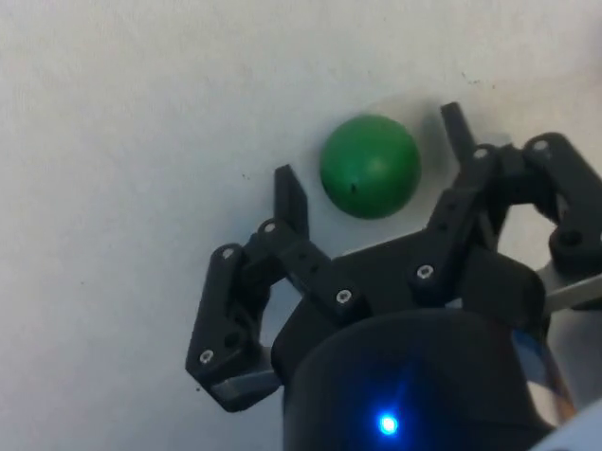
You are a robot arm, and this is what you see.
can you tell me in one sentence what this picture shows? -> a black robot gripper with its two fingers open around a green ball on a pale, whitish surface.
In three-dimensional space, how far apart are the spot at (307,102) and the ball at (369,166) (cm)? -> 4.8 cm
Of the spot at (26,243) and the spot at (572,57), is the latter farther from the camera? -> nope
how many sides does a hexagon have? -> six sides
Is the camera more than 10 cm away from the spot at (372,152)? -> yep
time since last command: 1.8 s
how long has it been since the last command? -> 1.8 s
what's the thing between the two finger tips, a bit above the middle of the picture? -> a green ball
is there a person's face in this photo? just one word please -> no
